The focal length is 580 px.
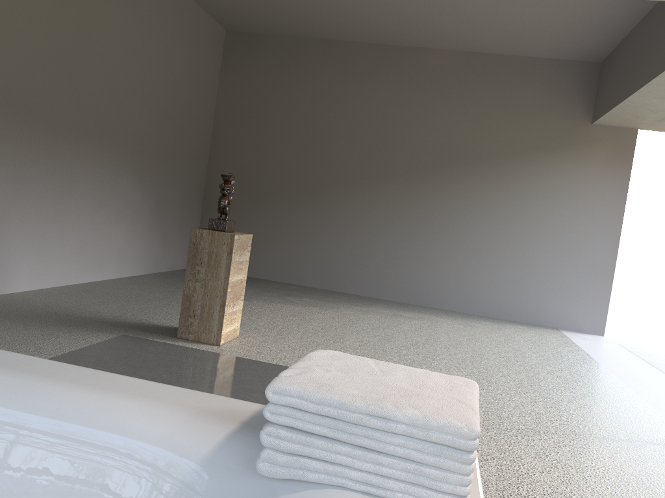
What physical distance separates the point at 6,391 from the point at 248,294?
470cm

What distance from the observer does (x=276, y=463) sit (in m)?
0.84

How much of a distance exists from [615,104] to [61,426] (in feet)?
18.9

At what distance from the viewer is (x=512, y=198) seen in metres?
6.57

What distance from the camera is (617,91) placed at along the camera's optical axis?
218 inches

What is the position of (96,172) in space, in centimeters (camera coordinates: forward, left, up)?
(501, 205, 62)

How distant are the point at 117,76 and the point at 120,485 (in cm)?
480

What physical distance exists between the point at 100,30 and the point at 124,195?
1.49 m

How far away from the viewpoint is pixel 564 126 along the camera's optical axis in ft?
21.2

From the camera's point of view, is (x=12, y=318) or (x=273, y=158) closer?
(x=12, y=318)

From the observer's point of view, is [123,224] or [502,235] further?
[502,235]

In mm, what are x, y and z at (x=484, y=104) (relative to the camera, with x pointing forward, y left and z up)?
(6612, -1741, 1593)

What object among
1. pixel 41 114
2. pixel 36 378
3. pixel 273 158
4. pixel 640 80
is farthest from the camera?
pixel 273 158

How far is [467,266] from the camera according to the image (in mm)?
6681

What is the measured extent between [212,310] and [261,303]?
71.3 inches

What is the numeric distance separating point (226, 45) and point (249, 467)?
6.97 m

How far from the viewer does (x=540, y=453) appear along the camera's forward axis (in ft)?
8.19

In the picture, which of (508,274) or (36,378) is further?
(508,274)

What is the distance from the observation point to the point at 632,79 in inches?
200

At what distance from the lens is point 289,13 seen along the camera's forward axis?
20.5 ft

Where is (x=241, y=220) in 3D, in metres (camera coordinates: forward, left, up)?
(7.19, 1.14, 0.29)

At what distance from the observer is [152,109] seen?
5.77m

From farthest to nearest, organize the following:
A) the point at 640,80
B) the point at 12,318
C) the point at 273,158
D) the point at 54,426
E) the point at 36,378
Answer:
the point at 273,158 → the point at 640,80 → the point at 12,318 → the point at 36,378 → the point at 54,426
